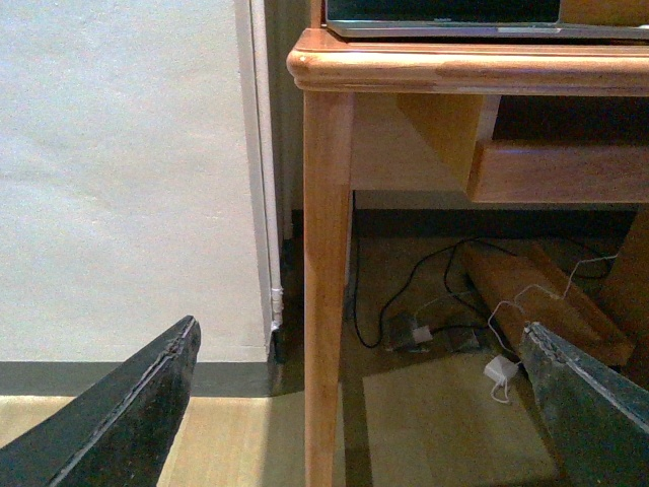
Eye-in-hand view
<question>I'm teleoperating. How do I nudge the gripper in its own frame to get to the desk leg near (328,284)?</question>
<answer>5 millimetres left, 152 millimetres down and 239 millimetres forward</answer>
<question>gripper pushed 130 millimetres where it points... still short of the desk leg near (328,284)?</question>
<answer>yes</answer>
